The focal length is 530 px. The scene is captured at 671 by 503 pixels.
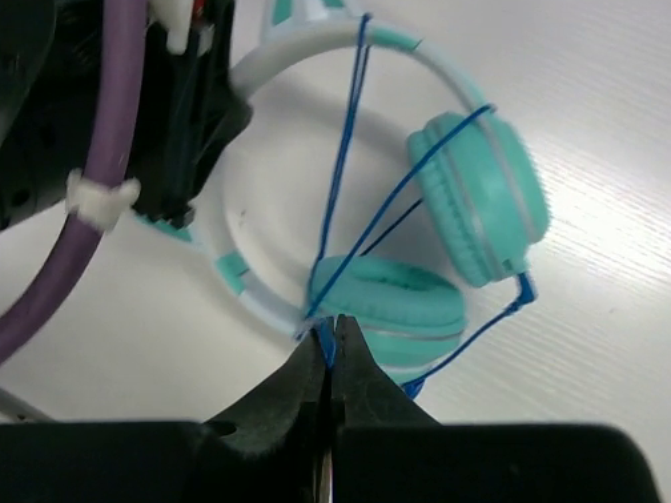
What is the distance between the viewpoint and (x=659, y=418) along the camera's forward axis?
316mm

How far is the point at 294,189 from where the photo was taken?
358mm

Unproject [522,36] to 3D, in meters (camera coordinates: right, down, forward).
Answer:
(0.124, -0.143, 0.345)

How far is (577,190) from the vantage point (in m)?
0.333

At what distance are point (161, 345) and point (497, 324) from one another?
0.738 feet

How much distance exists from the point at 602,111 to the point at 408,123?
4.95 inches

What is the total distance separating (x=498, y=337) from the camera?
1.093 ft

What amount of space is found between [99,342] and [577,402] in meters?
0.321

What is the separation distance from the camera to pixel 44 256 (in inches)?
14.91

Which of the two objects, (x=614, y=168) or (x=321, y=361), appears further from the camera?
(x=614, y=168)

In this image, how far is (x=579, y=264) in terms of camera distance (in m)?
0.329

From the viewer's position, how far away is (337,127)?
357mm

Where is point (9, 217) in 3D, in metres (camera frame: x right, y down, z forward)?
(-0.096, -0.010, 0.157)

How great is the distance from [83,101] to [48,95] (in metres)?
0.011

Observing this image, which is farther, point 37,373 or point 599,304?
point 37,373

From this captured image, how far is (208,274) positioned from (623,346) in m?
0.274

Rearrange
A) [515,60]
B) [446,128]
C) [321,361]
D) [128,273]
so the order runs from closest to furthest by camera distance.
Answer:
[321,361]
[446,128]
[515,60]
[128,273]

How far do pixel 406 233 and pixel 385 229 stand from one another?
0.047 ft

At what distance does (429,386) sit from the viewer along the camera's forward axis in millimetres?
337

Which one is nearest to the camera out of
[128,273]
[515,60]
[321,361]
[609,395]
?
[321,361]

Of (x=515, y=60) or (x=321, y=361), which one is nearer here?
(x=321, y=361)

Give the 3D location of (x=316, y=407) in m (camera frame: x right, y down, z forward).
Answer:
(-0.003, 0.025, 0.084)

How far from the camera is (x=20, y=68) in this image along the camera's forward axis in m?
0.087
